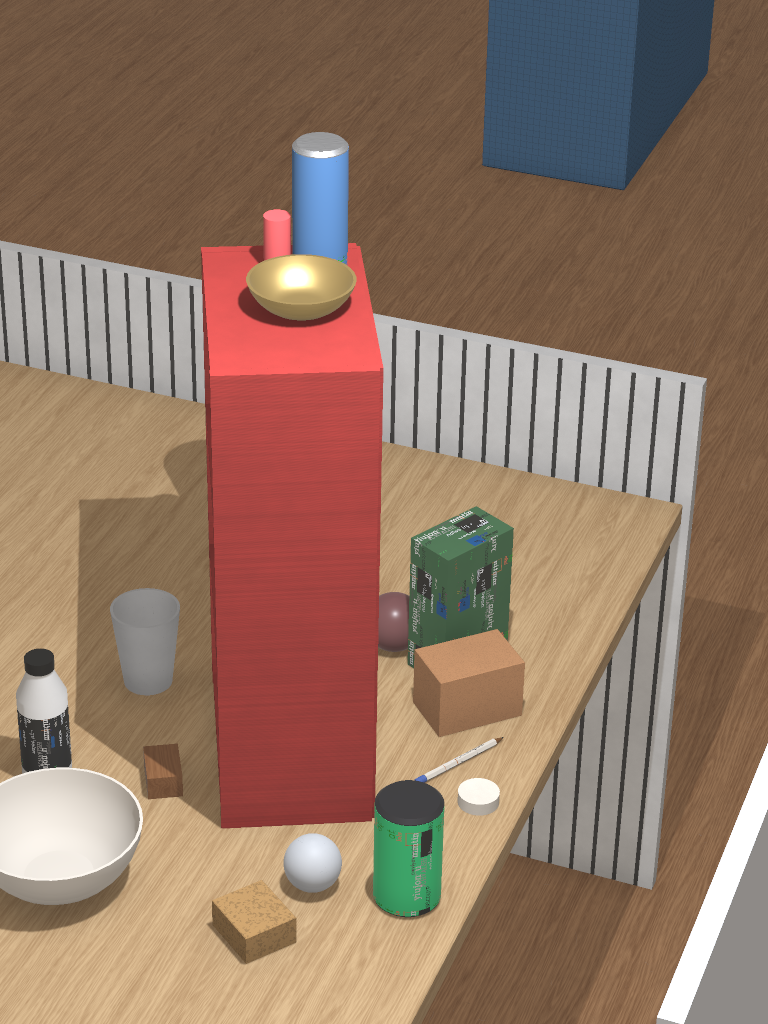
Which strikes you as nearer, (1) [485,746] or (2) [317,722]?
(2) [317,722]

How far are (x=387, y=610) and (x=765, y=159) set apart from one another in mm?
2932

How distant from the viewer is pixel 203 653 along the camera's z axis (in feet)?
8.807

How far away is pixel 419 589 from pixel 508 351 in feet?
1.482

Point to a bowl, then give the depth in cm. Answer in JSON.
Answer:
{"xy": [301, 285], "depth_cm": 228.7}

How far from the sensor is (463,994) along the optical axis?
3.116 metres

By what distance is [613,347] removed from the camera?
4.585 m

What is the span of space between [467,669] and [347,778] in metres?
0.208

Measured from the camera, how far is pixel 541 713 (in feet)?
8.538

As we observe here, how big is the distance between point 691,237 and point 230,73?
1.299 m

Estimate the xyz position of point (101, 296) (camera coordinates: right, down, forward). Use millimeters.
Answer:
(-364, -278, 3122)

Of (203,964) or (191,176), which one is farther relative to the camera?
(191,176)

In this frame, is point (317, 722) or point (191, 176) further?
point (191, 176)

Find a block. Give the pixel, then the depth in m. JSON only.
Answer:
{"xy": [163, 771], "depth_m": 2.466}

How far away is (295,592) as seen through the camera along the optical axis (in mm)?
2286

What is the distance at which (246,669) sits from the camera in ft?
7.643

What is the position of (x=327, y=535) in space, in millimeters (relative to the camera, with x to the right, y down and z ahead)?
(-53, 22, 2255)

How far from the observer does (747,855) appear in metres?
1.918

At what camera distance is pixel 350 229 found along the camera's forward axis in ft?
16.383
